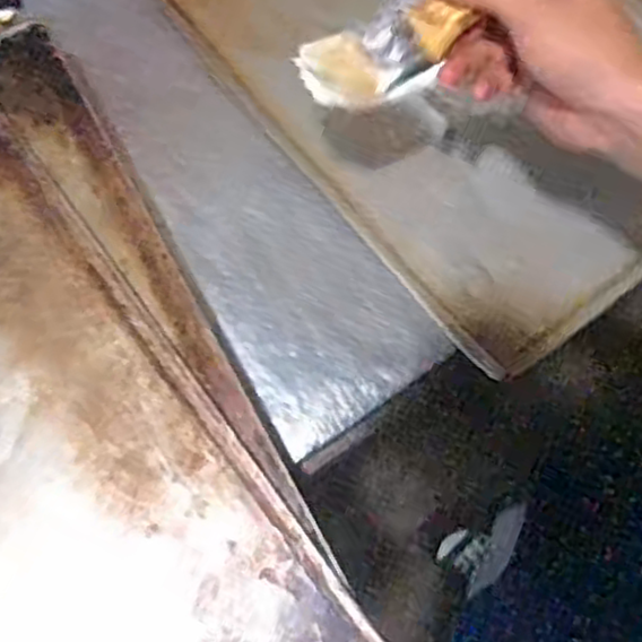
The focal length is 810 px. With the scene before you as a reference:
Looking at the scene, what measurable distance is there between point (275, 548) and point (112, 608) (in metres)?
0.090

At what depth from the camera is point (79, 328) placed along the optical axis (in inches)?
18.53

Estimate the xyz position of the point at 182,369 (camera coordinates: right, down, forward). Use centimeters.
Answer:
(-8.1, 2.7, 47.1)

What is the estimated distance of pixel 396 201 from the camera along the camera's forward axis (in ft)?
1.926

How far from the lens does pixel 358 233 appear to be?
0.577 meters

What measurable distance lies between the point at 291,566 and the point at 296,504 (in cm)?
3.1

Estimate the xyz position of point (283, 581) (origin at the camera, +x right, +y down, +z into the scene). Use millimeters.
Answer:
(-21, 134, 440)

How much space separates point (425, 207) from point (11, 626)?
372 mm

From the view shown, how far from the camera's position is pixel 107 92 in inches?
23.60

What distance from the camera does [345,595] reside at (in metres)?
0.439

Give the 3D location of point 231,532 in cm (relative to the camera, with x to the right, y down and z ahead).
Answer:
(-4.9, 11.2, 44.7)

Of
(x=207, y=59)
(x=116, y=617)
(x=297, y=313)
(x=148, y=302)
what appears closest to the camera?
(x=116, y=617)

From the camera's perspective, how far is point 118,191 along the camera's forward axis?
1.662 feet

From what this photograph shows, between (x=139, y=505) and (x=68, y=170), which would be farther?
(x=68, y=170)

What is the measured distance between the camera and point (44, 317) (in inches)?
18.49

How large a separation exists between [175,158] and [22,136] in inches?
4.54

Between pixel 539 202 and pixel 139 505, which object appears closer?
pixel 139 505

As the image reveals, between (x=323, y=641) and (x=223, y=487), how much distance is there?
0.091m

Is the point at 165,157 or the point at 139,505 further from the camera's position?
the point at 165,157

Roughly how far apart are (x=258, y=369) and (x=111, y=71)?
26.4cm

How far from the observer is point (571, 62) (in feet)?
1.340

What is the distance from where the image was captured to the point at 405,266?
0.572 m

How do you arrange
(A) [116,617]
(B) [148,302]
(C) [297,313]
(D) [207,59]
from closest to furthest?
(A) [116,617]
(B) [148,302]
(C) [297,313]
(D) [207,59]
